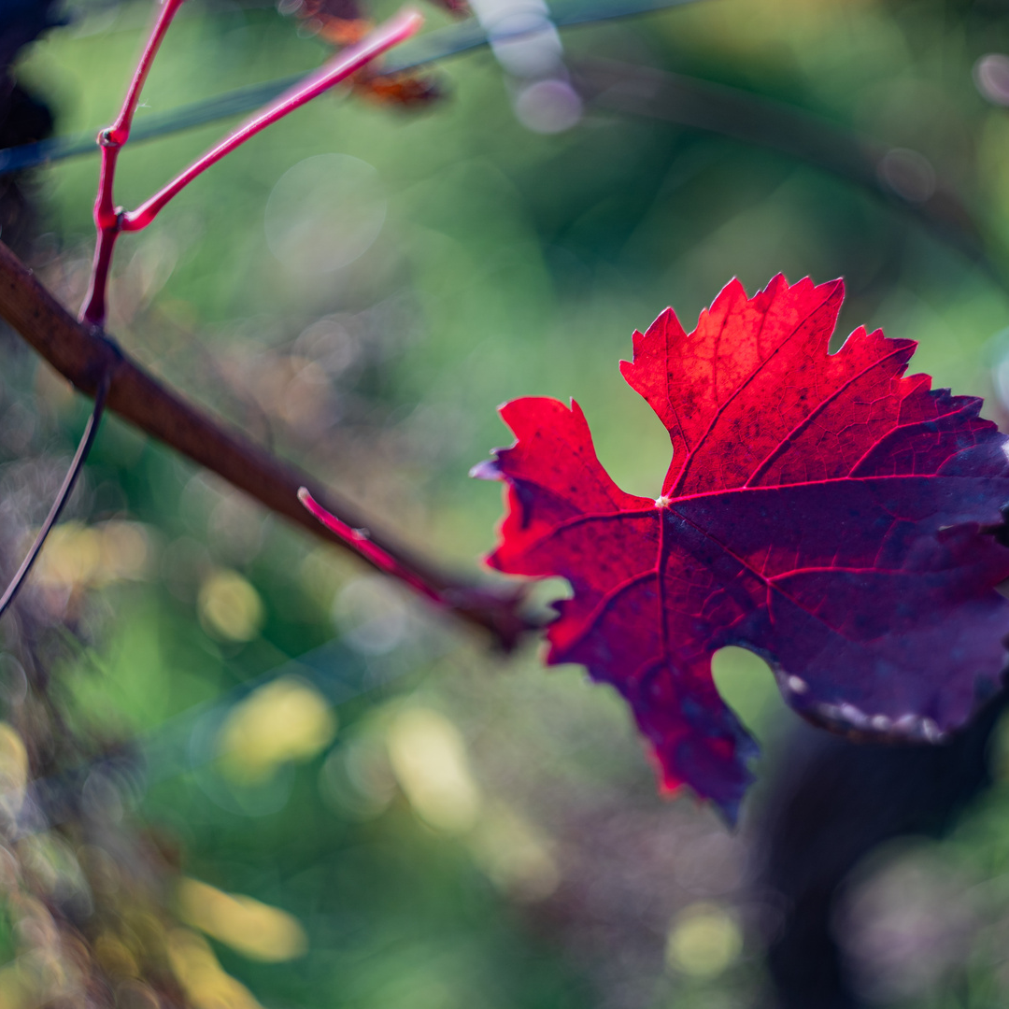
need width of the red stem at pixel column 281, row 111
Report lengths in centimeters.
0.3 centimeters
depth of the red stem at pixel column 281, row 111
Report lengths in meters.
0.175 meters
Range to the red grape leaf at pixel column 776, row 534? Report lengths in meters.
0.184 meters
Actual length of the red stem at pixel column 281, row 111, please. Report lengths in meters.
0.062 meters
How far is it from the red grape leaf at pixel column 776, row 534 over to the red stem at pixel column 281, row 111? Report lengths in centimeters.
11.1 centimeters
